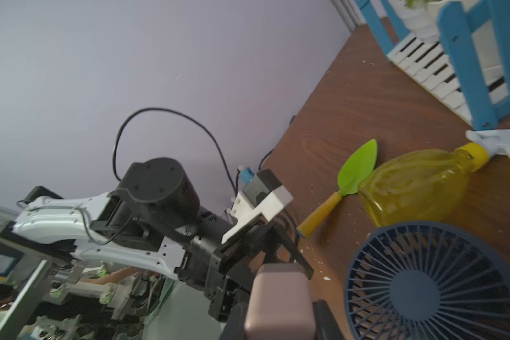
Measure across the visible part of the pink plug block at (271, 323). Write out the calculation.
Physical span ~ 2.4 cm
Edge pixels: (244, 324), (315, 322)
Span in pixels = sqrt((315 - 244)**2 + (324 - 322)**2) = 71 px
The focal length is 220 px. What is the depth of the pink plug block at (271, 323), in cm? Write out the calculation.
Distance from the camera = focal length * physical span / span in pixels = 220 * 2.4 / 71 = 7.4 cm
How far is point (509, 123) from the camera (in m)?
0.259
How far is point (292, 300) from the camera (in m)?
0.080
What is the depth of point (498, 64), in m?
0.267
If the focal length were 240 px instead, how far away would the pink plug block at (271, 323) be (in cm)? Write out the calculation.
Distance from the camera = focal length * physical span / span in pixels = 240 * 2.4 / 71 = 8.1 cm
